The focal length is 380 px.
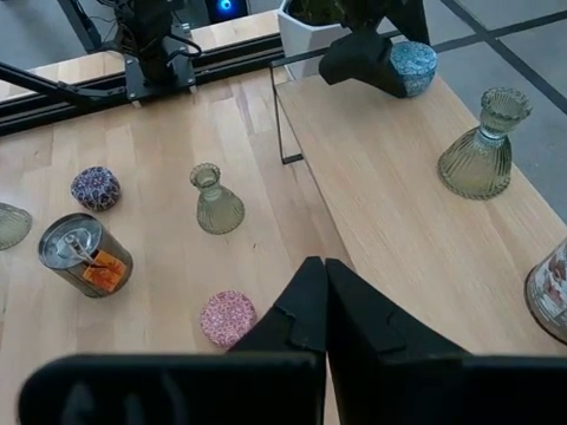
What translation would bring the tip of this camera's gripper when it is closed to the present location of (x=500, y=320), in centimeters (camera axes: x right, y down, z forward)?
(16.1, 6.8, 19.2)

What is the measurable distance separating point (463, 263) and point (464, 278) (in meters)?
0.01

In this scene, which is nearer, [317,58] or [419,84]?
[419,84]

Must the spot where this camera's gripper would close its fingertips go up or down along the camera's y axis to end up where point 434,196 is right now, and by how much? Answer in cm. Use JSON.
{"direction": "up", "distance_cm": 3.4}

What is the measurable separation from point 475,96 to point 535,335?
1.80 m

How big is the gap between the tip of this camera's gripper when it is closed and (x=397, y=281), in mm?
238

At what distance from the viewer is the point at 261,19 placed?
819mm

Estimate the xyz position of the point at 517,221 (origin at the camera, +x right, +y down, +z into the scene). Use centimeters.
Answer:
(21.7, 0.8, 34.8)

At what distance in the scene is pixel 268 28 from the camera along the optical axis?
31.27 inches

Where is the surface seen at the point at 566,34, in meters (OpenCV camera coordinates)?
(1.510, -0.948, 1.994)

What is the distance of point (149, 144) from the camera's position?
65.1cm

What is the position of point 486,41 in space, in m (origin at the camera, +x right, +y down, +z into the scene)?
(1.088, -0.916, 2.018)

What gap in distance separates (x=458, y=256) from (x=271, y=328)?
311 mm

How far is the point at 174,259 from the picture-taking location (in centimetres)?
52.4

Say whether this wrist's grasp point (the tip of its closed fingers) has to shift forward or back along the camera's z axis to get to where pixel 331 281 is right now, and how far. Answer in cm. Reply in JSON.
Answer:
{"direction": "back", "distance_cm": 2.1}

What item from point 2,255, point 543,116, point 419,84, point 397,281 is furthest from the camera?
point 543,116

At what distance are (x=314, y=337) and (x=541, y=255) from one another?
13.51 inches

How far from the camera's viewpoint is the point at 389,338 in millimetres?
63

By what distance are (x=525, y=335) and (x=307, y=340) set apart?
0.30 meters

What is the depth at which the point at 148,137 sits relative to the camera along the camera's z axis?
66.0 centimetres

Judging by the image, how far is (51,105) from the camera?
27.64 inches

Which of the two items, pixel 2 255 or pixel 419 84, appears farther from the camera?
pixel 2 255

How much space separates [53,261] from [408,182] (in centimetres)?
39.8

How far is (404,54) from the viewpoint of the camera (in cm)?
43.2

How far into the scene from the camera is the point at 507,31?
2.05 metres

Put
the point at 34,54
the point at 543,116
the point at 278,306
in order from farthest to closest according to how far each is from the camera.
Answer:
the point at 34,54
the point at 543,116
the point at 278,306

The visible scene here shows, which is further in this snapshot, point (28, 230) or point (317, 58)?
point (28, 230)
